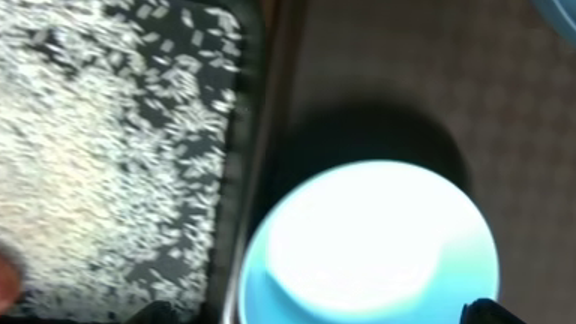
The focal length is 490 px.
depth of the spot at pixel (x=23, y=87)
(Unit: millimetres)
Maybe 228 mm.

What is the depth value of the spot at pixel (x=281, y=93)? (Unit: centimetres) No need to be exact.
Depth: 24 cm.

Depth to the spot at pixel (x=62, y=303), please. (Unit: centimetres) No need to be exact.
The camera is 25 cm from the spot at pixel (x=62, y=303).

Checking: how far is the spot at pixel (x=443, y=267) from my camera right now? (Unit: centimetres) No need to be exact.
Somewhere near 26 cm.

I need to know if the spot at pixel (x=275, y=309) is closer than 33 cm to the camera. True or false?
True.

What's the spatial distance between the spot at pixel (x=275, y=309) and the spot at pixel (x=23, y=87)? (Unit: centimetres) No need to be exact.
16 cm or so.

